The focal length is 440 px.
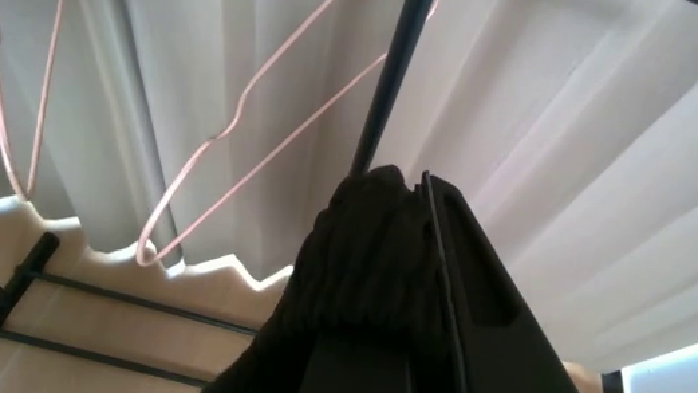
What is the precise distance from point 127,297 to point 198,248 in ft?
0.795

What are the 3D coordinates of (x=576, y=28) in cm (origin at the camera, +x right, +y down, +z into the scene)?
(30.2, -22.2, 56.0)

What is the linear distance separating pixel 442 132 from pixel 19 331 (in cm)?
119.5

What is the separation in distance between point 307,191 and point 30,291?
84.5 cm

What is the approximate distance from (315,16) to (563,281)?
0.828 meters

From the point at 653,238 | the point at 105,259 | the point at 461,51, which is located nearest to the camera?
the point at 461,51

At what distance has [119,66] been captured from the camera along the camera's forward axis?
0.781 m

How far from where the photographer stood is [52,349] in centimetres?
116.1

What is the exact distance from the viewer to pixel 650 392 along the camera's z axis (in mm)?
1206

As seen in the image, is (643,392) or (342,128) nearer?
(342,128)

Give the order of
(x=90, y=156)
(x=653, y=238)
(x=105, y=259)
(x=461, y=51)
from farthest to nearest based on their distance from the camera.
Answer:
(x=105, y=259), (x=90, y=156), (x=653, y=238), (x=461, y=51)

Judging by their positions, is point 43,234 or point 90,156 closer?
point 90,156

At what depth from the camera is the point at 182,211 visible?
110.6cm

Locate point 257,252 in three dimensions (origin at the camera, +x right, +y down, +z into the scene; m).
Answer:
(-0.251, 0.158, 1.221)

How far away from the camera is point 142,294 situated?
1.287 m

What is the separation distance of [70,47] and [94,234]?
614 mm

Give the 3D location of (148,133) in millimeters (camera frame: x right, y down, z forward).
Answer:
(-400, -125, 898)

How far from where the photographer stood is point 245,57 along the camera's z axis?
0.728 meters

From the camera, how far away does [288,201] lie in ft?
3.494

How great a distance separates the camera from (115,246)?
1.323 metres

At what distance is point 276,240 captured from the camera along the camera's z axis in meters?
1.196

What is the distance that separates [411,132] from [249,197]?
1.401 feet

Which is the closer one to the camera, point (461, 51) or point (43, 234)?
point (461, 51)
